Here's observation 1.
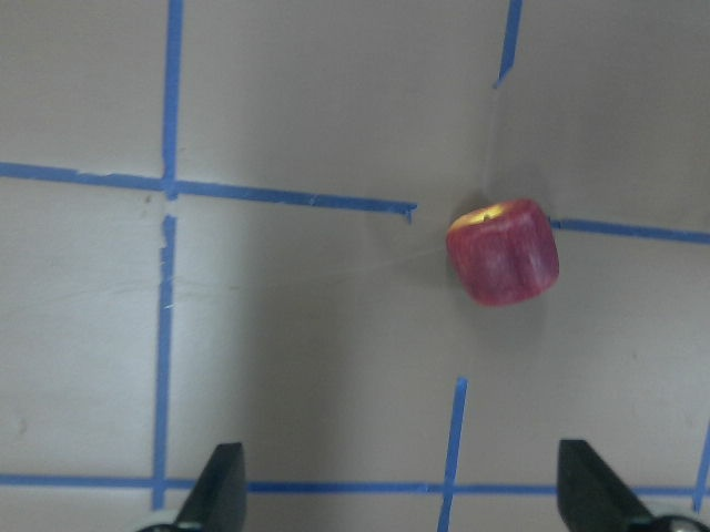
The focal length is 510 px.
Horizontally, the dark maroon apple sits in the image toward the right.
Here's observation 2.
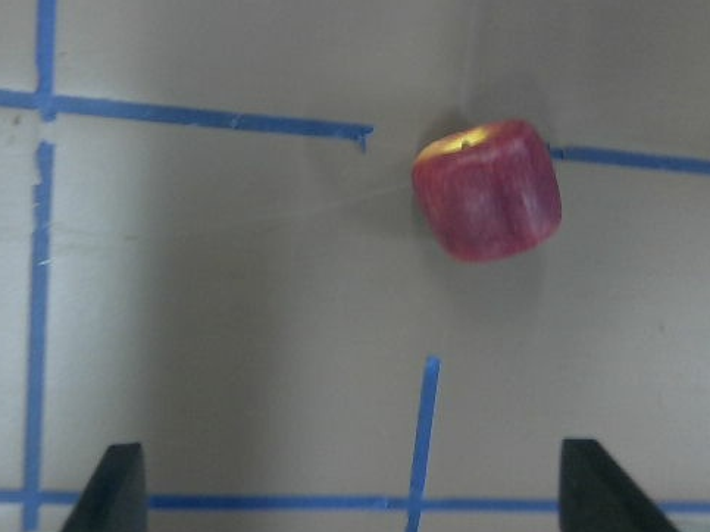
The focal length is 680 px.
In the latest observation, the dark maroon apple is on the right.
